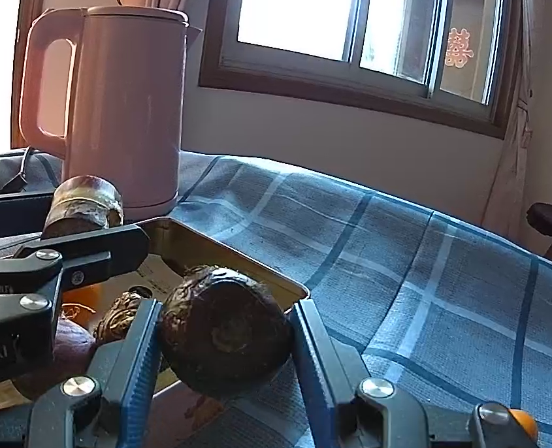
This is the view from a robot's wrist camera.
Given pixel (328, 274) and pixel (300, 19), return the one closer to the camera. Pixel (328, 274)
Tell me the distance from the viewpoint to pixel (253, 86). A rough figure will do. 4 feet
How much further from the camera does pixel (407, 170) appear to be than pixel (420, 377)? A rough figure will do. 5 feet
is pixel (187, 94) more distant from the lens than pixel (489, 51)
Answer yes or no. No
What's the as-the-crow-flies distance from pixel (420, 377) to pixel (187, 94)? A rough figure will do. 3 feet
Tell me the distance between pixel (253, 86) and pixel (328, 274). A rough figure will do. 3 feet
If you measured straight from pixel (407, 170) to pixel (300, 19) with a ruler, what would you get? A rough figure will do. 3 feet
